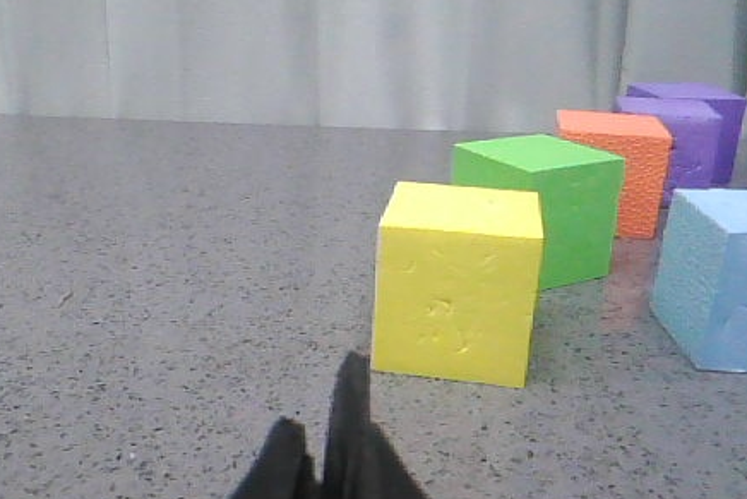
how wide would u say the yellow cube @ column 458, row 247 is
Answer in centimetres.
Something like 5.9 cm.

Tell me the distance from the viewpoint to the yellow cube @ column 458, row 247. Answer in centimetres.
It's about 30.5 cm away.

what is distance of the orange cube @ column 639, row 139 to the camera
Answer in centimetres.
The camera is 46.3 cm from the orange cube @ column 639, row 139.

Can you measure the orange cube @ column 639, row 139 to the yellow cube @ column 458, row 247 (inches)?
Roughly 8.3 in.

